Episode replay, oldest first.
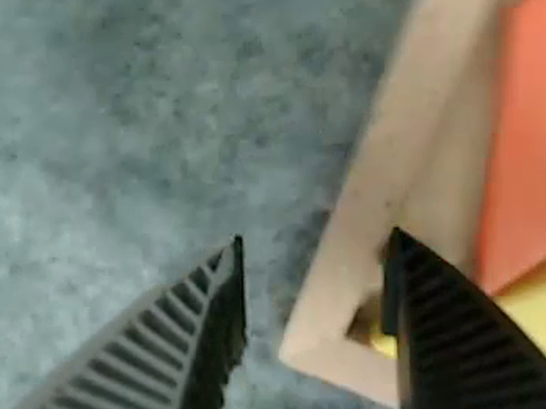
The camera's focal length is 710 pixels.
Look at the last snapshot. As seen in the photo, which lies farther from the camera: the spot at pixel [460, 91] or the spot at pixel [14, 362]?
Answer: the spot at pixel [14, 362]
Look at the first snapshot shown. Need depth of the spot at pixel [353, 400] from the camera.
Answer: about 14.0cm
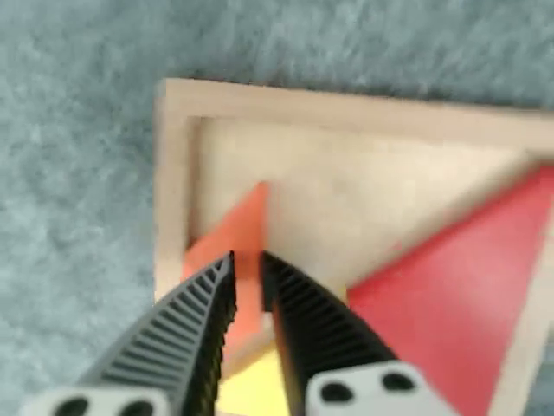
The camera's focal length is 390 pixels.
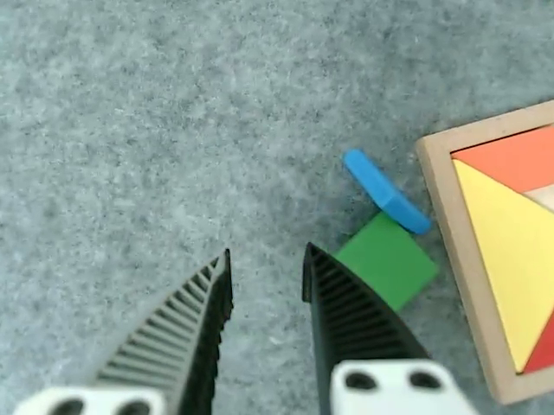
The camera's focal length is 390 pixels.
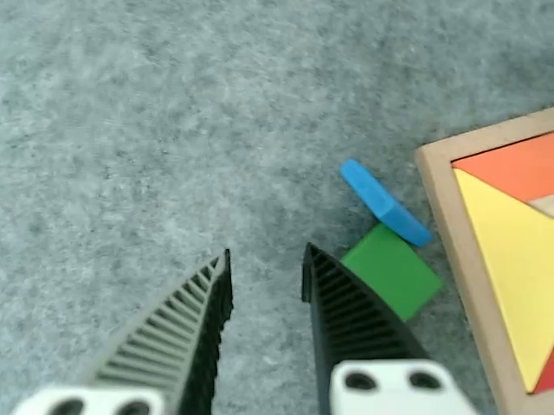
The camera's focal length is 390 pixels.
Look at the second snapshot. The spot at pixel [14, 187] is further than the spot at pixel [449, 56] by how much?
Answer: about 2.9cm
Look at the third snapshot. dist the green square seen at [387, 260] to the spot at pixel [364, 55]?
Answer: about 9.5cm
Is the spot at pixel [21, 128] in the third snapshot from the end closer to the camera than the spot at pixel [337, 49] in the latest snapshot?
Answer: yes
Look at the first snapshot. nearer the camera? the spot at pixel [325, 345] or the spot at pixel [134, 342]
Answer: the spot at pixel [134, 342]
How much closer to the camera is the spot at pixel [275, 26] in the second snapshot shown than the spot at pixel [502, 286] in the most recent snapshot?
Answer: 5.1cm
